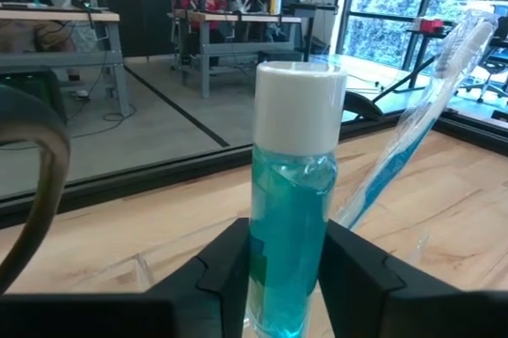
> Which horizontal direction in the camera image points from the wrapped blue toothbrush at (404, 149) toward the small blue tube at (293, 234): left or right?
Left
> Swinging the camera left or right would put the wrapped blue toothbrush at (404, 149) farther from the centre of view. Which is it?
Left
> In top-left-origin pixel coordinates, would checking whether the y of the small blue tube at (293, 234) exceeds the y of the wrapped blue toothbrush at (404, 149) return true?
Yes
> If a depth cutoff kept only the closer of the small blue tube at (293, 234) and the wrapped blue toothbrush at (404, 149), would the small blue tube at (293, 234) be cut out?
No
